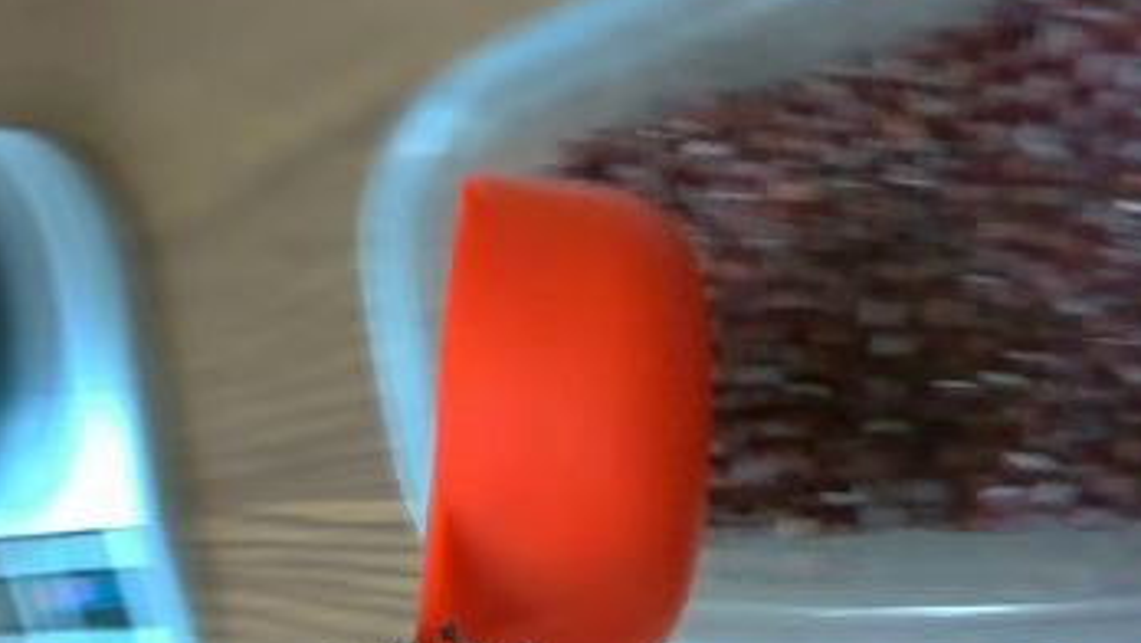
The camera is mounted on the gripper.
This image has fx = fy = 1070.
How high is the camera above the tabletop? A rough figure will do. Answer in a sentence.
It's 232 millimetres up.
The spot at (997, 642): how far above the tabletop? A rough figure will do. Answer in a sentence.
Its height is 34 millimetres.
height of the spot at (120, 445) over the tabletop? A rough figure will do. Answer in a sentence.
Its height is 20 millimetres.
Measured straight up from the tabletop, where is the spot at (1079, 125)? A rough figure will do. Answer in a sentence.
It's 34 millimetres up.
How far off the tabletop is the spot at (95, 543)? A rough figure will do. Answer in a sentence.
It's 21 millimetres up.
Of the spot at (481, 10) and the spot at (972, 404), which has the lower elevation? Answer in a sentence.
The spot at (481, 10) is lower.
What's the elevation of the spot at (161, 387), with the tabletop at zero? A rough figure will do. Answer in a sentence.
It's 0 millimetres up.
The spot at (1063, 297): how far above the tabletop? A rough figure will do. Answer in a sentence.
It's 32 millimetres up.
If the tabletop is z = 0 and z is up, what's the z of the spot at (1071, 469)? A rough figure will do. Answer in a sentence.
It's 34 millimetres up.
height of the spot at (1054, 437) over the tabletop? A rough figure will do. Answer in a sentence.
Its height is 33 millimetres.
